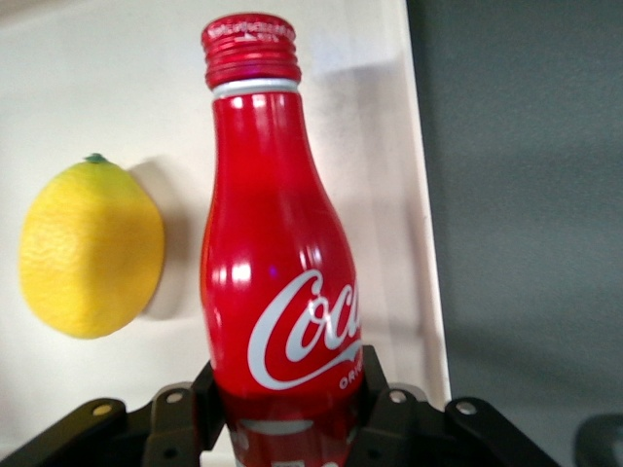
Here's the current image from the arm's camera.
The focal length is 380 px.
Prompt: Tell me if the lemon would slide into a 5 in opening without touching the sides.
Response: yes

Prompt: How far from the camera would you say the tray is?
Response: 7.7 in

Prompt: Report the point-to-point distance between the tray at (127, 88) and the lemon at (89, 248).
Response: 3.7 in

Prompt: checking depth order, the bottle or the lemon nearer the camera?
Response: the bottle

